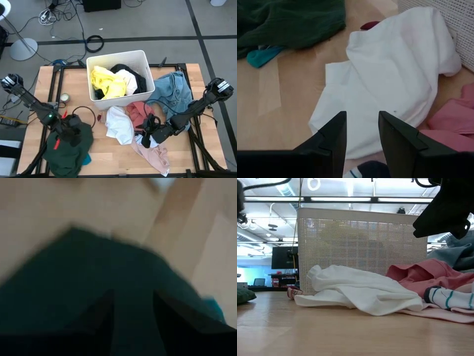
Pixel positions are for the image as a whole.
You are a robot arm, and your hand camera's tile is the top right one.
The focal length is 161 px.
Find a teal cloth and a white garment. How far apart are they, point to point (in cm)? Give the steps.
Teal cloth: at (264, 54), depth ≈ 36.0 cm
White garment: at (386, 74), depth ≈ 21.7 cm
Difference in the image plane ≈ 24.6 cm
Depth difference = 36.0 − 21.7 = 14.3 cm
Total distance = √(difference in the image plane² + depth difference²) = √(24.6² + 14.3²) = 28.5 cm
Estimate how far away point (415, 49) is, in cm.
21.8
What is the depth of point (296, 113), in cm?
26.3
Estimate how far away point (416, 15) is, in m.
0.23
